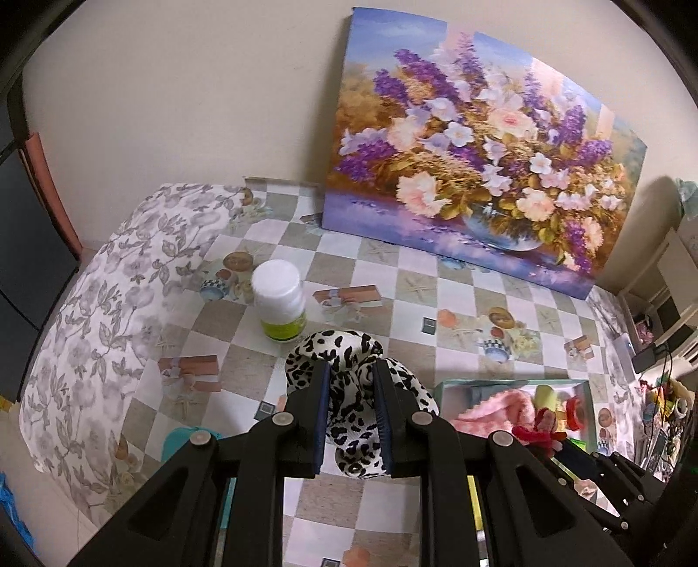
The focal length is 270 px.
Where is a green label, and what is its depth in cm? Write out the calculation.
Pixel: (287, 331)
Edge pixels: (265, 332), (305, 323)
Apparent size = sqrt((305 - 265)**2 + (332 - 323)**2) = 41 px
Actual size ~ 5.0 cm
Depth = focal length * actual size / apparent size = 270 * 5.0 / 41 = 32.9 cm
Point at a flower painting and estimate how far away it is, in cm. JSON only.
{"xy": [466, 150], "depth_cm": 32.9}
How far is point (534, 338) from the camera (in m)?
0.36
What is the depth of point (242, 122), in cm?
42.1
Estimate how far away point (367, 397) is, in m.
0.12
